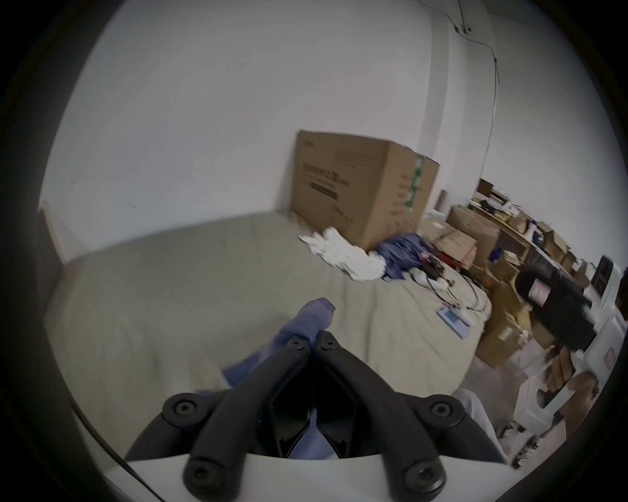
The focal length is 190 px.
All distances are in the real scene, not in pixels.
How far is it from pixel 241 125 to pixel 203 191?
14.82 inches

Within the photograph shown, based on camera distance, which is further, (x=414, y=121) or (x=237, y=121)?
(x=414, y=121)

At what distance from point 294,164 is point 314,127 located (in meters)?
0.259

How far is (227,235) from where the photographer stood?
77.0 cm

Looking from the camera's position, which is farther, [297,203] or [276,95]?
[297,203]

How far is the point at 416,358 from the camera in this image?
39.8 centimetres

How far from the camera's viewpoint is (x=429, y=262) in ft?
2.547

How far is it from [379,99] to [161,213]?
1587 mm

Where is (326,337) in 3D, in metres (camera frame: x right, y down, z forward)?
(0.007, 0.048, 0.097)

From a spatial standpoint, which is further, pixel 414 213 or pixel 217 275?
pixel 414 213

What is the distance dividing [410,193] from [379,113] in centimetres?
87.0

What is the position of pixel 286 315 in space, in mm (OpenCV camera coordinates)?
(-75, 173, 480)

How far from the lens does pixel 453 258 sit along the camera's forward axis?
867 mm

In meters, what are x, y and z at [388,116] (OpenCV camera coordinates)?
(0.591, -1.089, 1.153)

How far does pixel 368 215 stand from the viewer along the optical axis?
2.198 feet

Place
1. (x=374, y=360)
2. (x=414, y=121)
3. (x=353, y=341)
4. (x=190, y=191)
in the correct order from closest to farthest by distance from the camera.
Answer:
(x=374, y=360) → (x=353, y=341) → (x=190, y=191) → (x=414, y=121)

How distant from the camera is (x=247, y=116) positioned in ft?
2.311

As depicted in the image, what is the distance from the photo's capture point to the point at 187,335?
14.22 inches

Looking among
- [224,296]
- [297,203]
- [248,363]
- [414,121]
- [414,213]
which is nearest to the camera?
[248,363]

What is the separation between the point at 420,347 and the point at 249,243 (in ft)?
2.386

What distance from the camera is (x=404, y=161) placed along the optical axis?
0.595m

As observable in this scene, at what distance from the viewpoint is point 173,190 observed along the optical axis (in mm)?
691

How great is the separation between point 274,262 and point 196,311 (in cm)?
32.1
